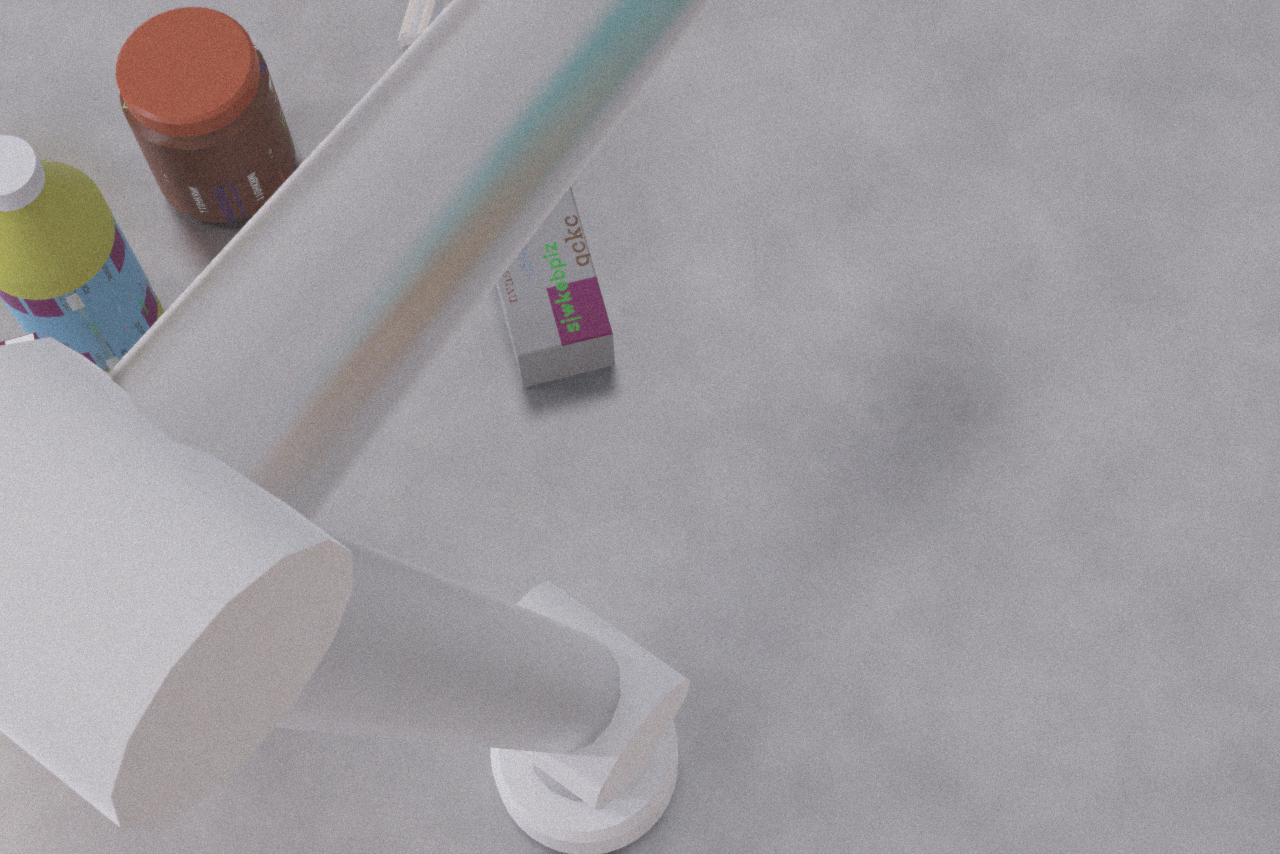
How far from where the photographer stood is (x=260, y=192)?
959 millimetres

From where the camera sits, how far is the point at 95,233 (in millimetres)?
847

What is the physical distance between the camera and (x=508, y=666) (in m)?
0.550

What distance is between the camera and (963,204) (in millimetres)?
974

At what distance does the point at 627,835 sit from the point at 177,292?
36.2 centimetres

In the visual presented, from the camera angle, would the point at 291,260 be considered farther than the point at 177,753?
Yes

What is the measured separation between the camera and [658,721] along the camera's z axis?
743 mm

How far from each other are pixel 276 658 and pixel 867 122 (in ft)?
2.302

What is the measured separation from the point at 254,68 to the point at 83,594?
0.626m

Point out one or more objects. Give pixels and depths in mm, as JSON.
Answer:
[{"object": "jar", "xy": [205, 113], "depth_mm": 890}]

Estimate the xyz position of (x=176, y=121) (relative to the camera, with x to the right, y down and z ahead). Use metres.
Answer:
(-0.217, -0.143, 0.890)

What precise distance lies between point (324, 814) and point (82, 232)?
281 mm

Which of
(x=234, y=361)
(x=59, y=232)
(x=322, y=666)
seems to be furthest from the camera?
(x=59, y=232)

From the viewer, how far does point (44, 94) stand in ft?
3.314

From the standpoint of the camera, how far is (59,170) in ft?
2.767

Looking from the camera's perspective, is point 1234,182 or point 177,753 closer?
point 177,753

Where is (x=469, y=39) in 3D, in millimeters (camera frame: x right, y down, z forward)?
(-38, -85, 418)

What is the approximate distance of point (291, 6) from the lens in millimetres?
1030
